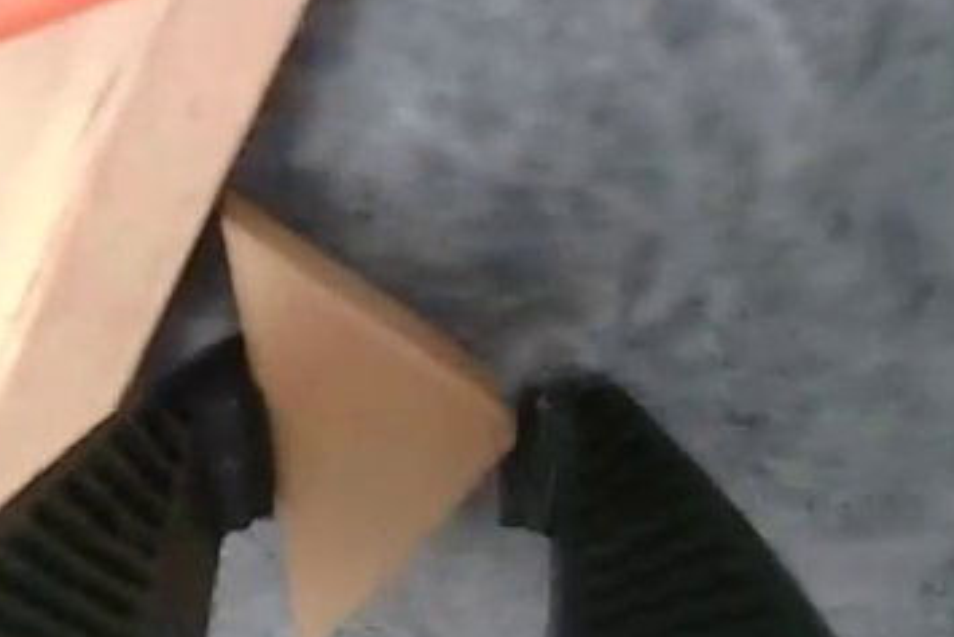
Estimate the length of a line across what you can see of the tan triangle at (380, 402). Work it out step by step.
Actual span ~ 2.1 cm
Edges: (273, 423), (487, 383)
Apparent span = sqrt((487 - 273)**2 + (423 - 383)**2) = 218 px
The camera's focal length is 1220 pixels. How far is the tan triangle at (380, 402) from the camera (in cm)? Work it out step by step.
Depth = focal length * actual span / apparent span = 1220 * 2.1 / 218 = 11.8 cm
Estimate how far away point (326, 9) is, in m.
0.109
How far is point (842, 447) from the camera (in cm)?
12.8
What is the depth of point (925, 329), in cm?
12.3
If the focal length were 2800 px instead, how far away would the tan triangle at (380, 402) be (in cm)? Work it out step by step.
Depth = focal length * actual span / apparent span = 2800 * 2.1 / 218 = 27.0 cm
